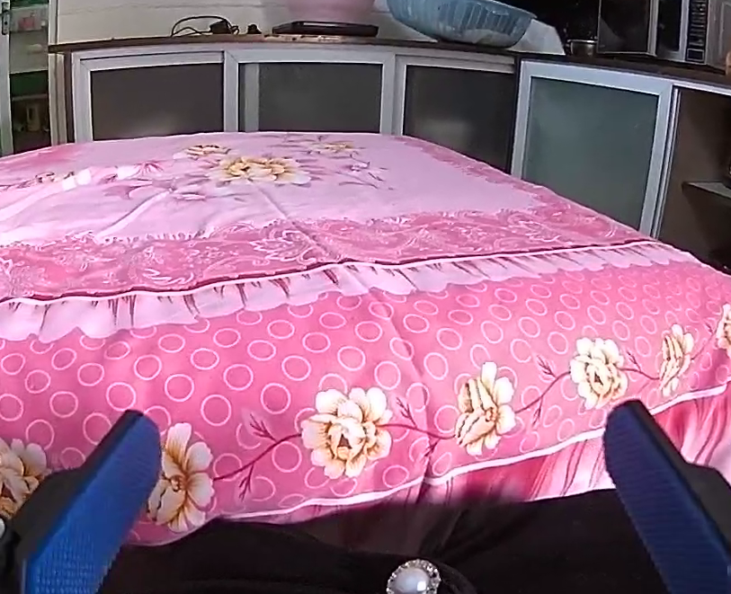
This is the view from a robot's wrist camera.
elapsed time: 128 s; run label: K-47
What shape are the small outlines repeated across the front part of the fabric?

Round, like rings

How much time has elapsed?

The elapsed time is 128 s.

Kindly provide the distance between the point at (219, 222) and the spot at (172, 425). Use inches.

10.1 in

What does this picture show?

A wide surface covered with a pink flowered cloth, seen between two blue gripper fingers, with cabinets behind it.

